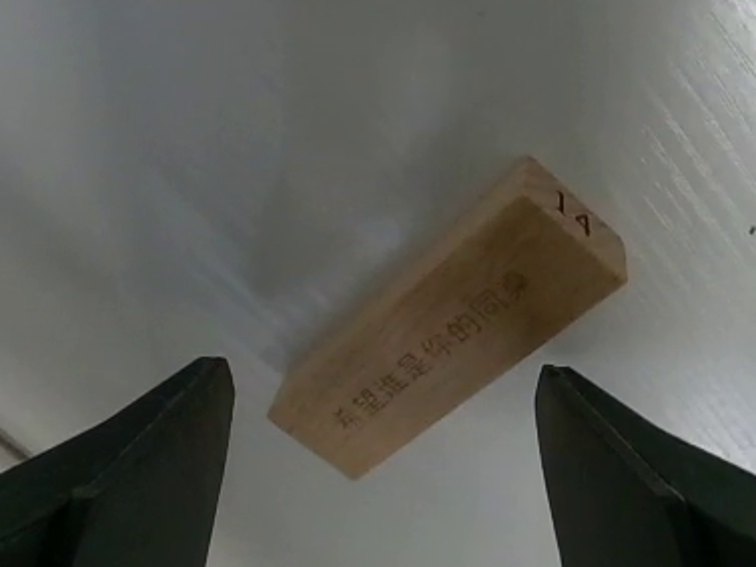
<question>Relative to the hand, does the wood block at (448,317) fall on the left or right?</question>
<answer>Right</answer>
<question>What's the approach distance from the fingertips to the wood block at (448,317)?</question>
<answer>About 0.005 m</answer>
